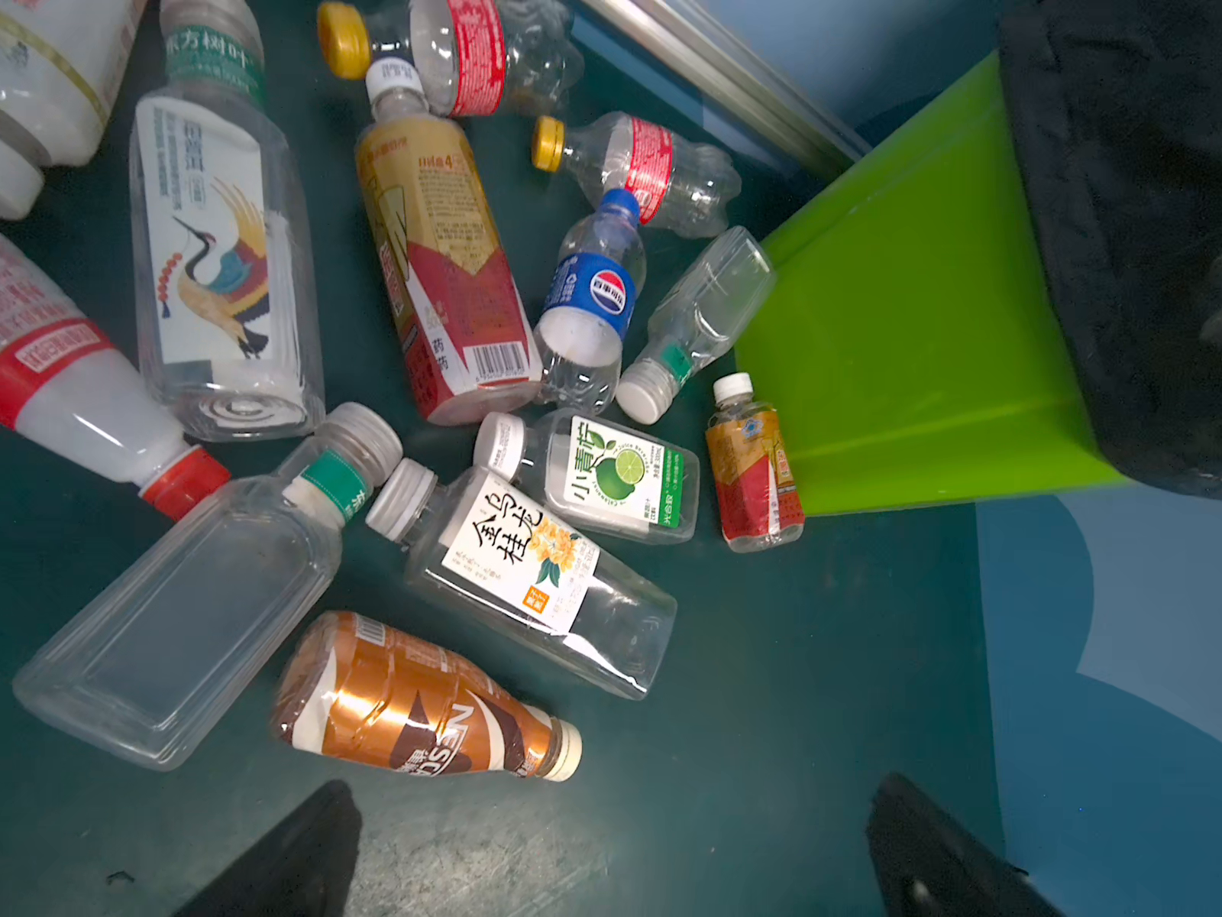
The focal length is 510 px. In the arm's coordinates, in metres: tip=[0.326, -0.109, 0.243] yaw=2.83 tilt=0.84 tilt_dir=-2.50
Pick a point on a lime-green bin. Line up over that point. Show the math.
Lime-green bin: at (900, 348)
Spot straight below the gripper: (404, 671)
Error right in the image ≈ 0.275 m
Error up in the image ≈ 0.179 m
Image right, in the arm's axes = (cos(yaw), sin(yaw)) = (cos(2.83), sin(2.83)) = (-0.952, 0.307)
Image up, in the arm's axes = (-sin(yaw), cos(yaw)) = (-0.307, -0.952)
Move = error right × image right + error up × image up = 0.275 × (-0.952, 0.307) + 0.179 × (-0.307, -0.952) = (-0.317, -0.086) m
Target = tip + move = (0.326, -0.109) + (-0.317, -0.086) = (0.009, -0.195) m
Distance to move = √((-0.317)² + (-0.086)²) = 0.328 m
Already lined up (within 0.02 m)? 0.328 ≥ 0.02, so no
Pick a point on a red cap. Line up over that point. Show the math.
Red cap: at (192, 479)
Spot straight below the gripper: (404, 671)
Error right in the image ≈ -0.088 m
Error up in the image ≈ 0.079 m
Image right, in the arm's axes = (cos(yaw), sin(yaw)) = (cos(2.83), sin(2.83)) = (-0.952, 0.307)
Image up, in the arm's axes = (-sin(yaw), cos(yaw)) = (-0.307, -0.952)
Move = error right × image right + error up × image up = -0.088 × (-0.952, 0.307) + 0.079 × (-0.307, -0.952) = (0.060, -0.102) m
Target = tip + move = (0.326, -0.109) + (0.060, -0.102) = (0.386, -0.211) m
Distance to move = √(0.060² + (-0.102)²) = 0.118 m
Already lined up (within 0.02 m)? 0.118 ≥ 0.02, so no
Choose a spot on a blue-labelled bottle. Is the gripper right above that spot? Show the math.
Blue-labelled bottle: at (600, 262)
Spot straight below the gripper: (404, 671)
Error right in the image ≈ 0.097 m
Error up in the image ≈ 0.220 m
Image right, in the arm's axes = (cos(yaw), sin(yaw)) = (cos(2.83), sin(2.83)) = (-0.952, 0.307)
Image up, in the arm's axes = (-sin(yaw), cos(yaw)) = (-0.307, -0.952)
Move = error right × image right + error up × image up = 0.097 × (-0.952, 0.307) + 0.220 × (-0.307, -0.952) = (-0.160, -0.180) m
Target = tip + move = (0.326, -0.109) + (-0.160, -0.180) = (0.166, -0.289) m
Distance to move = √((-0.160)² + (-0.180)²) = 0.241 m
Lined up (within 0.02 m)? 0.241 ≥ 0.02, so no
